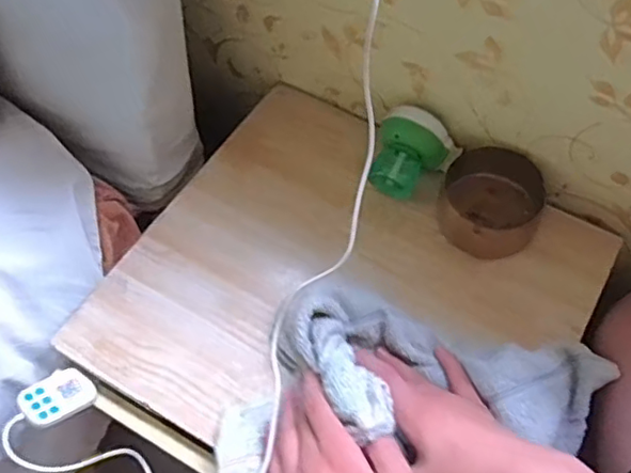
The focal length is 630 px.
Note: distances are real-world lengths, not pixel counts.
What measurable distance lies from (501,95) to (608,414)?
284mm

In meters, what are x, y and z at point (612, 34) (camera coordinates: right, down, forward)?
(0.213, -0.145, 0.436)

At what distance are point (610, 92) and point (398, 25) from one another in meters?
0.188

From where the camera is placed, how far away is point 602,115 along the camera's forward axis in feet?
1.620

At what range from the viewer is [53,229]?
59.8cm

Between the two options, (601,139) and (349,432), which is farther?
(601,139)

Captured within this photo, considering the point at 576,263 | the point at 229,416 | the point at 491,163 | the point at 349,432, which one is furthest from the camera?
the point at 491,163

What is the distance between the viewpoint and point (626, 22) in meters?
0.423

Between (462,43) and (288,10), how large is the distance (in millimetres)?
178

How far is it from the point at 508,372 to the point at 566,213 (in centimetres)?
19.2

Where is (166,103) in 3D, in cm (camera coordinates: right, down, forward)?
(-13.7, -12.4, 60.9)

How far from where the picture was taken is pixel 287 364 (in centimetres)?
52.7

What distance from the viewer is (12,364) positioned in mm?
580

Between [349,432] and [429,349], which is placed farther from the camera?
[429,349]

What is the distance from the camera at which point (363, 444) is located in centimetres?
44.5

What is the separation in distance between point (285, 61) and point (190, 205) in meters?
0.182

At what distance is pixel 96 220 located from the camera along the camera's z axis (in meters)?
0.615

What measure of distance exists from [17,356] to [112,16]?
302 mm

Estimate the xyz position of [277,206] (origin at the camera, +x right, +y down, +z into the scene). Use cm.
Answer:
(-3.6, -2.9, 62.3)

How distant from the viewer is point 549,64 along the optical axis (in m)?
0.487

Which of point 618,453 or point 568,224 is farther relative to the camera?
point 568,224

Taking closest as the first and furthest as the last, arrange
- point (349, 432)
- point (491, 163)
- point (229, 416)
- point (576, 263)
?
point (349, 432) < point (229, 416) < point (576, 263) < point (491, 163)

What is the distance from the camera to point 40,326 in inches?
23.10
